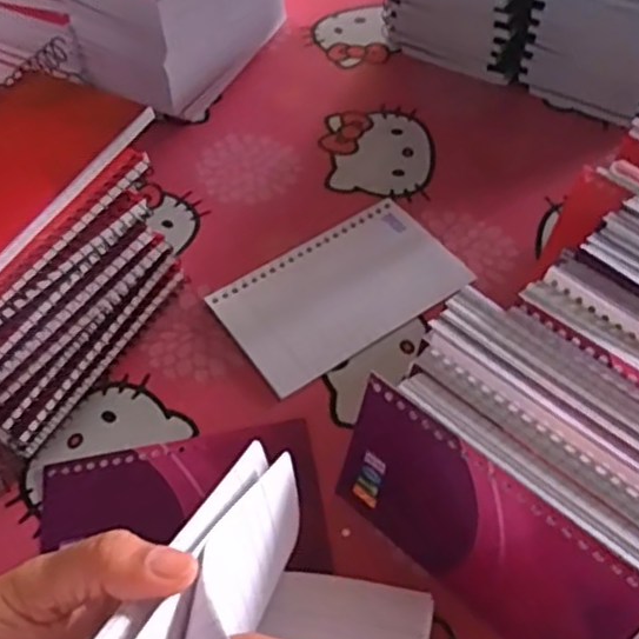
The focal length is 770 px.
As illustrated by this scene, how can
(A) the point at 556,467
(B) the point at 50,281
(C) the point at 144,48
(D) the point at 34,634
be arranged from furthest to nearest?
(C) the point at 144,48 > (B) the point at 50,281 > (A) the point at 556,467 > (D) the point at 34,634

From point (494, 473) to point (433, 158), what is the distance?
0.878 feet

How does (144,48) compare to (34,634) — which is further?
(144,48)

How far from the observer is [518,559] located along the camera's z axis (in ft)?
0.964

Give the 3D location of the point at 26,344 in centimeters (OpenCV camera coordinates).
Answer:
(-13.3, 1.1, 34.6)

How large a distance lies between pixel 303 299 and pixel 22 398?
15.5cm

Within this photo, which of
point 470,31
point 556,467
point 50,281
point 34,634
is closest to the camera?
point 34,634

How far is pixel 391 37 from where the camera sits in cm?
56.1

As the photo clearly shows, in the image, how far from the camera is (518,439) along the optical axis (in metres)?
0.287

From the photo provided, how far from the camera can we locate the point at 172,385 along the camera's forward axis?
1.312ft

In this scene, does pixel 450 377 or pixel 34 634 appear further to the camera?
pixel 450 377

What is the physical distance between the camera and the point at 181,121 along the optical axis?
520 mm

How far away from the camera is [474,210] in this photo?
463 mm

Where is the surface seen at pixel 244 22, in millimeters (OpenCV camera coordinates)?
(-52, -205, 533)

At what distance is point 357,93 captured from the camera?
1.755ft

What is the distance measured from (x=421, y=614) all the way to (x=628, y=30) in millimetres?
363

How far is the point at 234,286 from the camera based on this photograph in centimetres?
43.0

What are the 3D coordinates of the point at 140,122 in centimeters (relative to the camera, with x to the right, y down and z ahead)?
(-8.7, -9.6, 37.4)

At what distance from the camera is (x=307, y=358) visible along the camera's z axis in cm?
39.9

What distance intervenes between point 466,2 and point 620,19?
0.098 meters

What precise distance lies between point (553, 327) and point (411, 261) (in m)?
0.131

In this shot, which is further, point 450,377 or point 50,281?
point 50,281

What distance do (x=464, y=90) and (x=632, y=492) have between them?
34.6 cm
